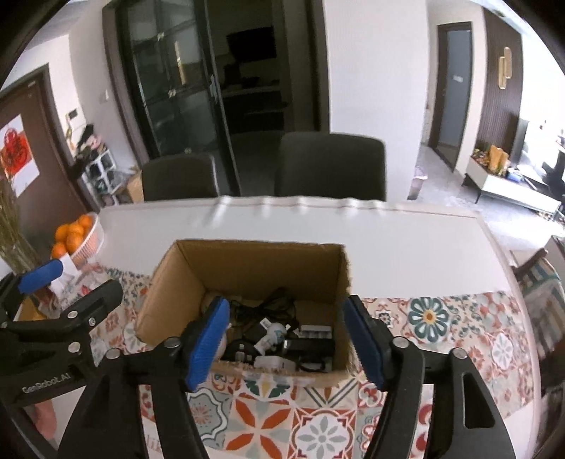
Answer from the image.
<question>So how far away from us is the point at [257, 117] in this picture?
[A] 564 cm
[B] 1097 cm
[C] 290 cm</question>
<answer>C</answer>
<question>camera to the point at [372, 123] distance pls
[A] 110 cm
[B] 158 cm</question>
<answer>A</answer>
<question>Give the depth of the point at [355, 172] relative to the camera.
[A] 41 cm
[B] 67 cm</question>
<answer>B</answer>
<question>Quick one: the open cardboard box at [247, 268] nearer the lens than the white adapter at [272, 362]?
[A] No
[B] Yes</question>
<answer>A</answer>
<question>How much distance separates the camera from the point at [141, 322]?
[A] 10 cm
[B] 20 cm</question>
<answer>B</answer>
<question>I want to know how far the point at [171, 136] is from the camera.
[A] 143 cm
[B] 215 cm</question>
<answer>A</answer>
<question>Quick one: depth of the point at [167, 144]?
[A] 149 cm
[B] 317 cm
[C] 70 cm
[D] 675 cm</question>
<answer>A</answer>
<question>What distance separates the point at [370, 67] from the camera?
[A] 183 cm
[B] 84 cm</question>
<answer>B</answer>
